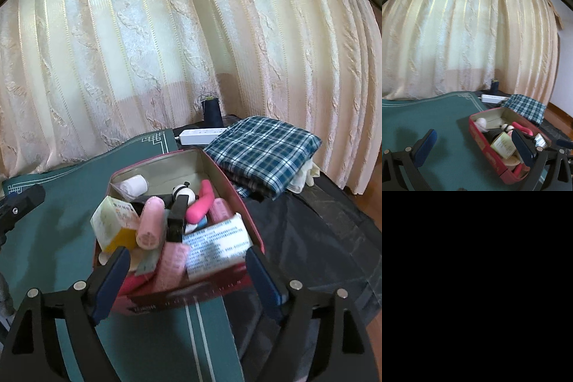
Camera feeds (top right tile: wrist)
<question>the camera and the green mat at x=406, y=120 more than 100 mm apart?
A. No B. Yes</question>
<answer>B</answer>
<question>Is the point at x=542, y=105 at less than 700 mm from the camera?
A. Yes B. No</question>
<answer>A</answer>
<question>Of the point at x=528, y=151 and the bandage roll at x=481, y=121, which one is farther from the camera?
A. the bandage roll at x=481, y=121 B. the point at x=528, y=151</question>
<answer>A</answer>
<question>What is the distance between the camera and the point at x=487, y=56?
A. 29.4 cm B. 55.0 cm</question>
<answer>B</answer>
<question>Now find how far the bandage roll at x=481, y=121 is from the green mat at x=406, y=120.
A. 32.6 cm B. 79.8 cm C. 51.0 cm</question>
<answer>A</answer>
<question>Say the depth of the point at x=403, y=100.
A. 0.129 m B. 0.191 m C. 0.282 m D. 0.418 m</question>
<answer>D</answer>
